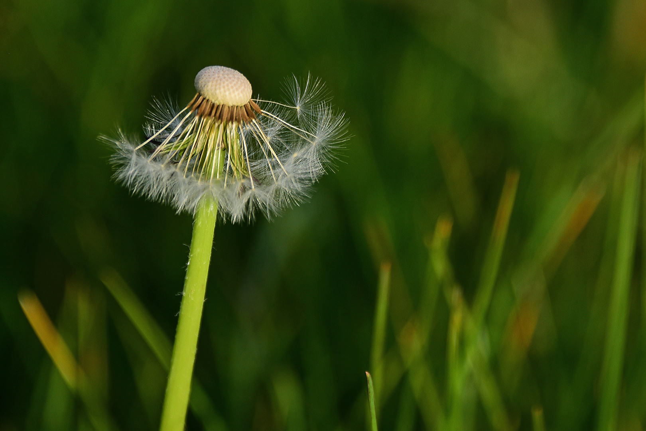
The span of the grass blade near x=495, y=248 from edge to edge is 0.3 cm.
